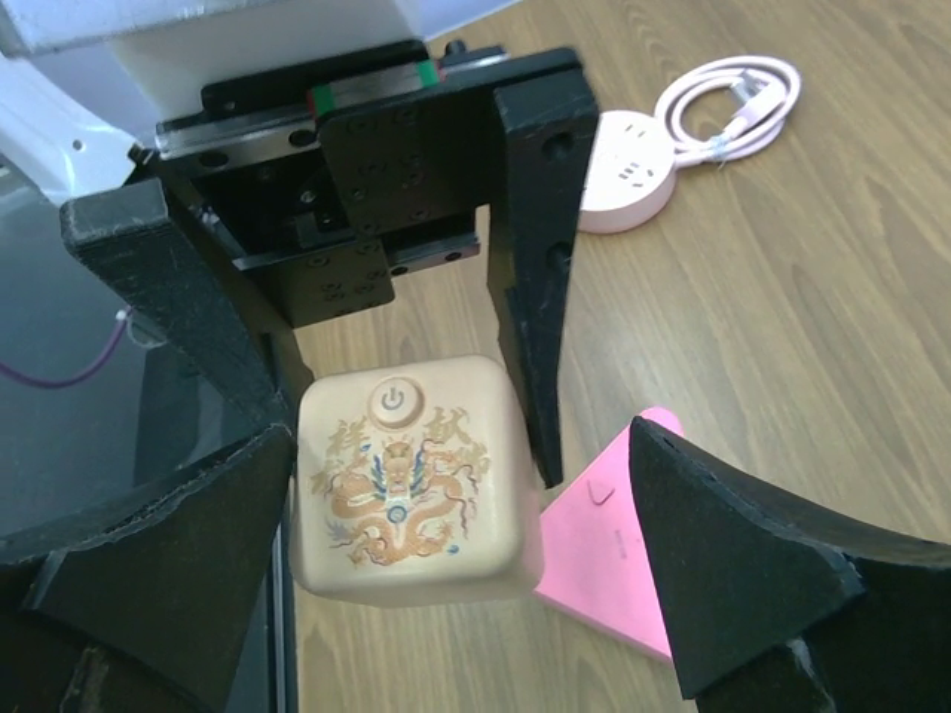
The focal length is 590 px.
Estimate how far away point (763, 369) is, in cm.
37.4
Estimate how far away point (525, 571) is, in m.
0.14
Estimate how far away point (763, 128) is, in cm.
43.0
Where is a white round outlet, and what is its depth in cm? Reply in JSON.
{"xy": [632, 170], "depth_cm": 43.7}
